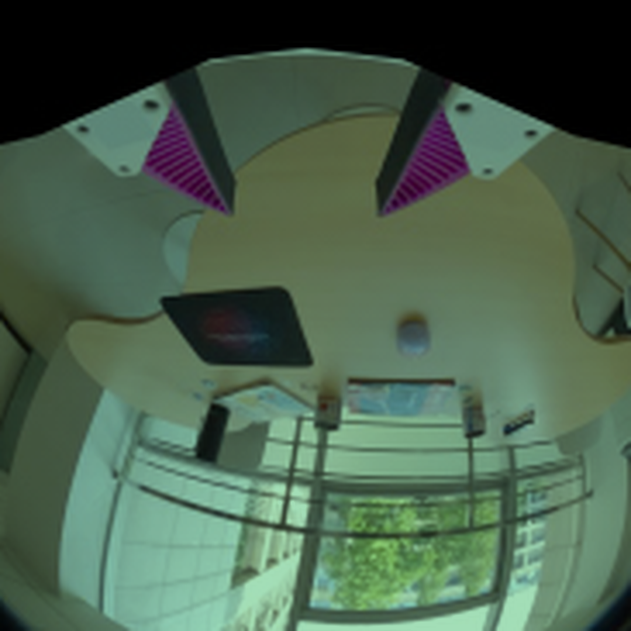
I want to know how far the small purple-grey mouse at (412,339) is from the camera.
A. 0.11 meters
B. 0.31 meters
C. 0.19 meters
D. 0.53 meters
D. 0.53 meters
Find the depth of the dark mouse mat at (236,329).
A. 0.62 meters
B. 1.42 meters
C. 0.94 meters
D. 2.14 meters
A. 0.62 meters
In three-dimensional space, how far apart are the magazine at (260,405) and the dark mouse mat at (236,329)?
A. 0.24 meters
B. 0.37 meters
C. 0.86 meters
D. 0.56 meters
B. 0.37 meters
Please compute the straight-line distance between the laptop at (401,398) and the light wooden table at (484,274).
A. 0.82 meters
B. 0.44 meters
B. 0.44 meters
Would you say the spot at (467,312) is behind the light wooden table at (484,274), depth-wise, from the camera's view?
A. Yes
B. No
A. Yes
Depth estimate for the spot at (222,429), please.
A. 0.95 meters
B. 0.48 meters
A. 0.95 meters
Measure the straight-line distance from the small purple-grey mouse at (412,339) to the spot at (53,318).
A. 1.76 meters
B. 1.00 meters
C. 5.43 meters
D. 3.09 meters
D. 3.09 meters
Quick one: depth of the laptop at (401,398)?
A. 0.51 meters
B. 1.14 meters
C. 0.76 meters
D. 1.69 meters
C. 0.76 meters
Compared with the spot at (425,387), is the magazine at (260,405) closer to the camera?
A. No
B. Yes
A. No
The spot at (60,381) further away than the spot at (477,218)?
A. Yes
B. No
A. Yes
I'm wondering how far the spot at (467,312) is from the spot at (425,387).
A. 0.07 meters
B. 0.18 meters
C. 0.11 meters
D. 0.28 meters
D. 0.28 meters
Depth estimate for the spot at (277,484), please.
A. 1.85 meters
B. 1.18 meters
A. 1.85 meters
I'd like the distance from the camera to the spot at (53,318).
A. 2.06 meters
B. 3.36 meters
A. 2.06 meters
